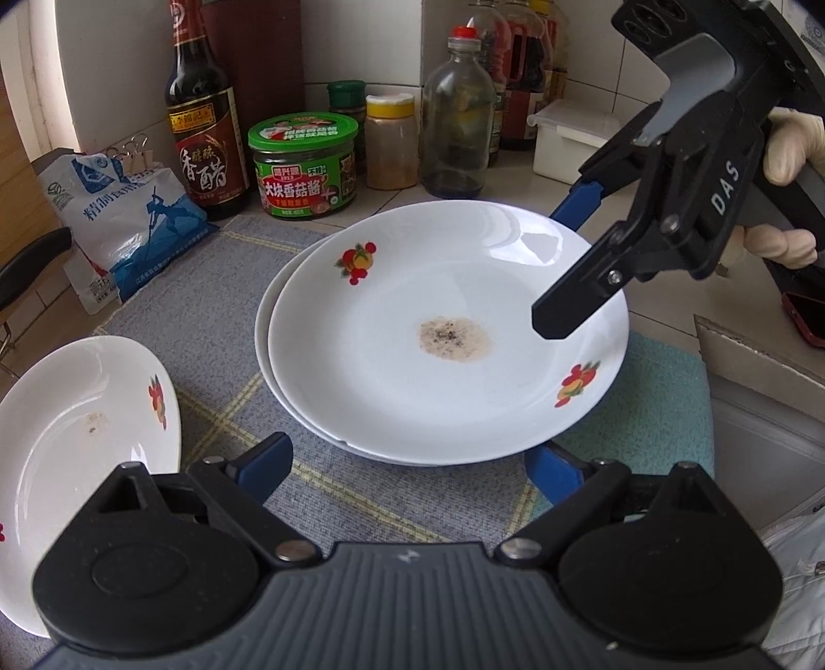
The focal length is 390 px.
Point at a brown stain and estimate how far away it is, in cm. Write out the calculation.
Location: (449, 334)
Edge pixels: (418, 339), (488, 340)
Apparent size = sqrt((488 - 418)**2 + (340 - 339)**2) = 70 px
Actual size ~ 3.7 cm
Distance = focal length * actual size / apparent size = 390 * 3.7 / 70 = 20.6 cm
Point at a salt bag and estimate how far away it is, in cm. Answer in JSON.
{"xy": [130, 216], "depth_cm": 24.5}
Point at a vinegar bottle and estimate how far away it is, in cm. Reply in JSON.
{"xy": [198, 129], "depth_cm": 26.5}
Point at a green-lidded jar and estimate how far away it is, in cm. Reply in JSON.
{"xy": [304, 166], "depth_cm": 29.2}
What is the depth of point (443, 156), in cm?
33.3
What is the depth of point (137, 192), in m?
0.255
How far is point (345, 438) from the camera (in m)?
0.140
